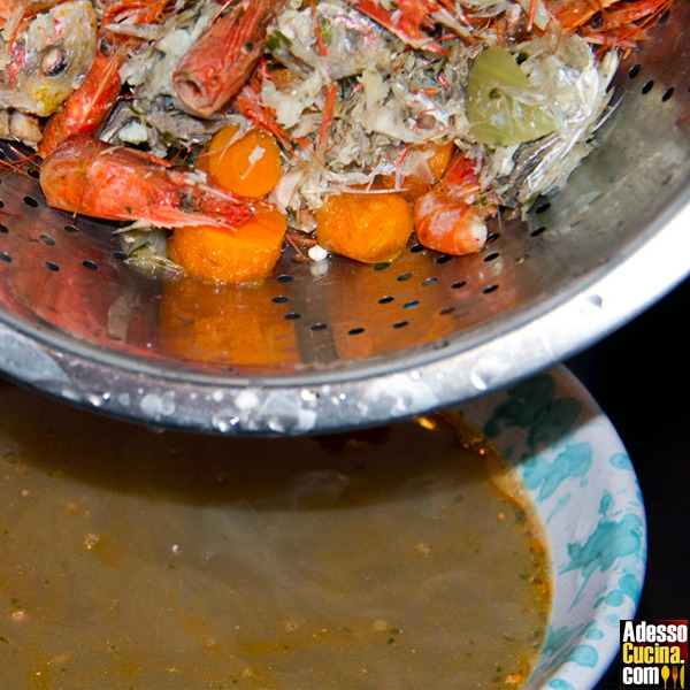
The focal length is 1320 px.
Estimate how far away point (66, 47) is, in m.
0.36
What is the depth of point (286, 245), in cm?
37.2
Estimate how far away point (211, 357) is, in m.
0.31
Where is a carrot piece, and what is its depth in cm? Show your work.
Pixel: (231, 248)
Edge pixels: (171, 259), (282, 239)
Apparent span = sqrt((282 - 171)^2 + (259 - 239)^2) = 113 px
Physical span ≈ 3.0 cm
Depth = focal length * physical span / apparent span = 1320 * 3.0 / 113 = 35.0 cm
